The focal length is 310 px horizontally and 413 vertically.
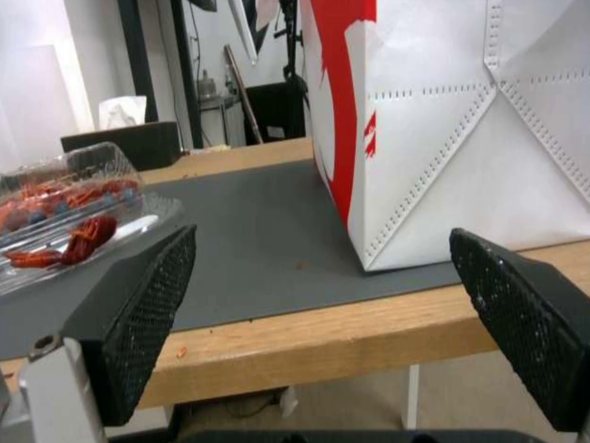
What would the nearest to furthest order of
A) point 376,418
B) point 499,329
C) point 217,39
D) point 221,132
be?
point 499,329
point 376,418
point 221,132
point 217,39

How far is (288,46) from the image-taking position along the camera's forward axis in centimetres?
192.8

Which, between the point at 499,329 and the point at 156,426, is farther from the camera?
the point at 156,426

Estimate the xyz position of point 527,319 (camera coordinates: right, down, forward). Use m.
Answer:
(0.062, 0.020, 0.081)

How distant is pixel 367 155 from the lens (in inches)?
8.27

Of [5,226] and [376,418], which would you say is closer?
[5,226]

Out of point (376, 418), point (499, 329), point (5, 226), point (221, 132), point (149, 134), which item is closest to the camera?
point (499, 329)

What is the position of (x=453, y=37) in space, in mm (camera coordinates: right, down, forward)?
(104, -91, 198)

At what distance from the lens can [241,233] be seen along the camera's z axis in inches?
14.12

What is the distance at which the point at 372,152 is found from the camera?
210 mm

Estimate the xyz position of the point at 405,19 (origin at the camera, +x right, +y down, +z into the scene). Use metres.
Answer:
(0.071, -0.097, 0.192)

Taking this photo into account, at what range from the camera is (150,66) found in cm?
102.5

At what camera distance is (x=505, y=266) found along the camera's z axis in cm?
9.1

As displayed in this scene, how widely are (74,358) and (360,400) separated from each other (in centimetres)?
120.3

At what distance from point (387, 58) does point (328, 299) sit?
135 mm

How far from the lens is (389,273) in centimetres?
25.0

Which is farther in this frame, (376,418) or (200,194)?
(376,418)

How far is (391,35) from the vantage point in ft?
0.63

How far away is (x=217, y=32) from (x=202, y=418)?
7.431ft

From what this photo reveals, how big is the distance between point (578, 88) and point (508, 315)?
20.7 cm

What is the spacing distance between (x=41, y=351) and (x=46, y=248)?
0.34 metres

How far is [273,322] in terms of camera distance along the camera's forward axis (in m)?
0.23

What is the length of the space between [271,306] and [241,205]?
0.722 ft
